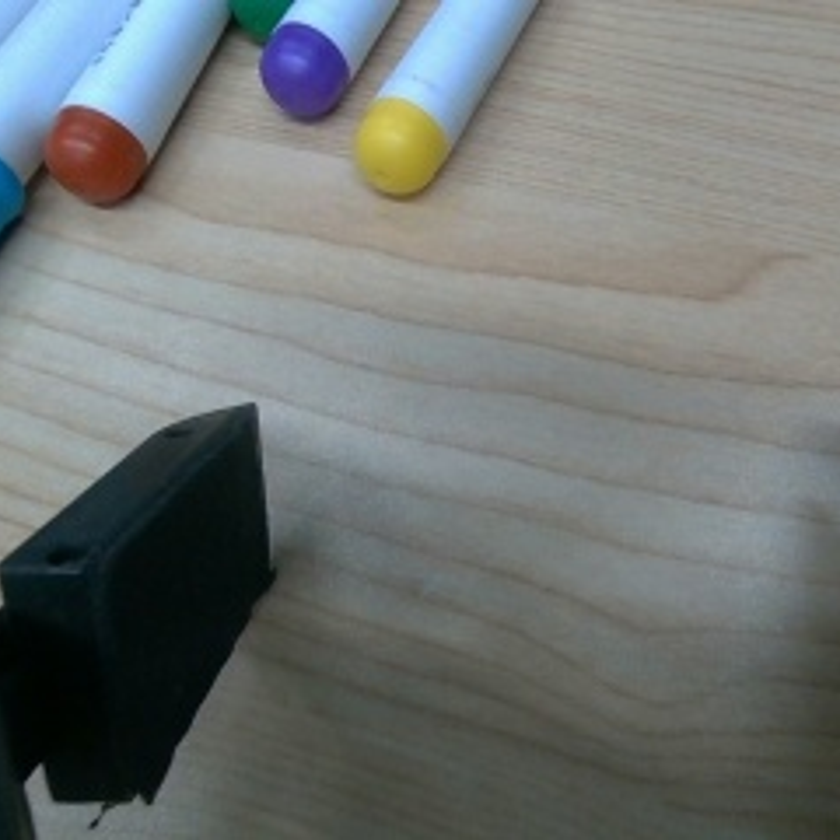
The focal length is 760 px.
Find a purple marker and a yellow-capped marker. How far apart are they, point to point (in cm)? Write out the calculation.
Purple marker: at (327, 36), depth ≈ 13.2 cm
Yellow-capped marker: at (425, 106), depth ≈ 12.4 cm
Difference in the image plane ≈ 2.4 cm
Depth difference = 13.2 - 12.4 = 0.8 cm
Total distance = √(difference in the image plane² + depth difference²) = √(2.4² + 0.8²) = 2.5 cm
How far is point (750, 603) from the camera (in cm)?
10.1
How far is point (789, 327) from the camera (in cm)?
12.0
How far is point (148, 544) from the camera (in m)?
0.065
